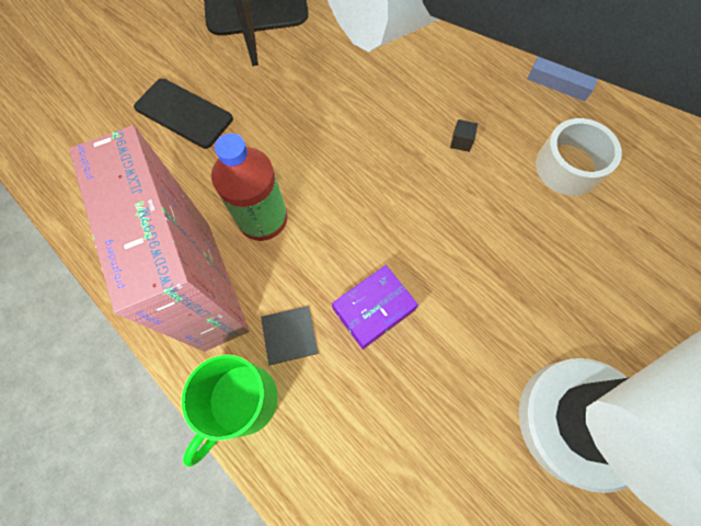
> Based on this photo, what's the distance between the block seen at (562, 79) and the box seen at (154, 243) (inches)?
They're about 24.1 in apart.
> I'd like the distance from the camera to the block seen at (562, 79). In inches, please.
24.7 in.
> Please determine how far apart the spot at pixel (194, 397) and the spot at pixel (385, 25) are. In inches, please.
I get 15.2 in.
> So how far is the spot at pixel (165, 373) from the spot at pixel (567, 157) (inches)?
About 24.3 in apart.
> What's the as-the-crow-flies distance from the spot at pixel (277, 368) to the spot at pixel (68, 181) (inches)?
Roughly 16.0 in in a straight line.
> camera to the box seen at (154, 243) distance pls
In inches, please.
About 13.3 in from the camera.
> Which of the spot at pixel (567, 157) and the spot at pixel (277, 368) is the camera farther from?
The spot at pixel (567, 157), by depth.
